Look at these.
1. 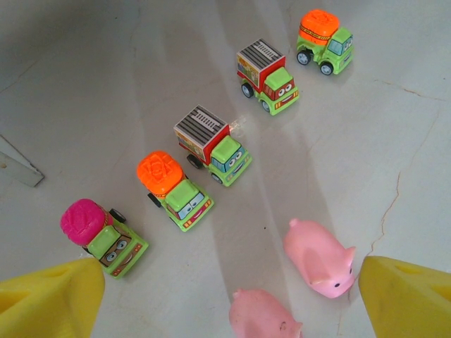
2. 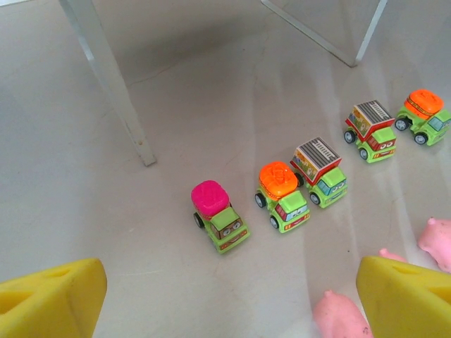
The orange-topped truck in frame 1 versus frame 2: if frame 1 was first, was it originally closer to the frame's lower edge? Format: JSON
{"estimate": "no"}

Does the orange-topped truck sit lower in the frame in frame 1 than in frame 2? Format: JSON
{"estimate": "no"}

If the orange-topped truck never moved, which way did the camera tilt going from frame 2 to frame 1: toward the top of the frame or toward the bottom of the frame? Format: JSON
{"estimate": "toward the bottom of the frame"}

